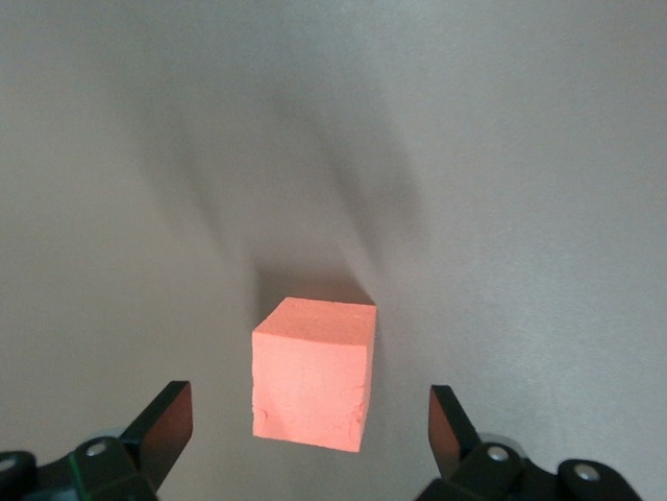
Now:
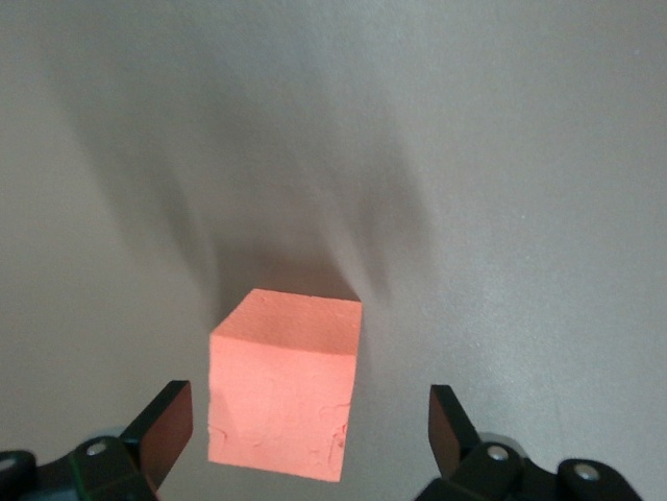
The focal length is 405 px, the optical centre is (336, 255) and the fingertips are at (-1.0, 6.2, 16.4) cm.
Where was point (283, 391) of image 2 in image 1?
[310, 376]
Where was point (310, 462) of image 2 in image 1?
[334, 436]
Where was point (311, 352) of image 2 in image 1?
[331, 344]
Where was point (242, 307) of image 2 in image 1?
[277, 311]
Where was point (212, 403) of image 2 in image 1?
[255, 388]
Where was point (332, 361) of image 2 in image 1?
[349, 351]
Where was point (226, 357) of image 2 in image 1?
[265, 350]
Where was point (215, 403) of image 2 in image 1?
[257, 388]
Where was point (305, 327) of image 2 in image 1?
[328, 325]
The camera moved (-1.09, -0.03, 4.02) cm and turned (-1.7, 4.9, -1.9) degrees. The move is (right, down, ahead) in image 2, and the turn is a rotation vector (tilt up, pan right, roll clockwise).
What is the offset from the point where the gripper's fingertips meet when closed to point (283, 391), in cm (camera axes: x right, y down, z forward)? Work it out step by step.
In image 1: (310, 376)
Lens distortion: small
Without the rotation = (310, 376) rotated by (1.7, -4.9, 1.9) degrees = (271, 363)
Disparity in y = 363 - 391 = -28 px
Pixels from centre = 363 - 255 = 108 px
Depth = (focal length * move down - pixels from centre * move ahead) / disparity = (405 * (-0.03) - 108 * 4.02) / (-28) = (-12.15 - 434.16) / (-28) = -446.31 / (-28) = 15.9 cm
Right of the camera = (x - centre x) * depth / focal length = (283 - 336) * 15.9 / 405 = -2.1 cm
Down from the camera = (y - centre y) * depth / focal length = (391 - 255) * 15.9 / 405 = 5.3 cm
Offset = (right, down, depth) - fingertips = (-2.1, 5.3, 15.9) - (-1.0, 6.2, 16.4) = (-1.1, -0.9, -0.5) cm
Between the fingers? yes
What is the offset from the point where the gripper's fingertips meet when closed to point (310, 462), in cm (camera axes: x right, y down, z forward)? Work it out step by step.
In image 1: (334, 436)
Lens distortion: small
Without the rotation = (334, 436) rotated by (1.7, -4.9, 1.9) degrees = (294, 422)
Disparity in y = 422 - 462 = -40 px
Pixels from centre = 422 - 255 = 167 px
Depth = (focal length * move down - pixels from centre * move ahead) / disparity = (405 * (-0.03) - 167 * 4.02) / (-40) = (-12.15 - 671.34) / (-40) = -683.49 / (-40) = 17.1 cm
Right of the camera = (x - centre x) * depth / focal length = (310 - 336) * 17.1 / 405 = -1.1 cm
Down from the camera = (y - centre y) * depth / focal length = (462 - 255) * 17.1 / 405 = 8.7 cm
Offset = (right, down, depth) - fingertips = (-1.1, 8.7, 17.1) - (-1.0, 6.2, 16.4) = (-0.1, 2.5, 0.7) cm
Between the fingers? no
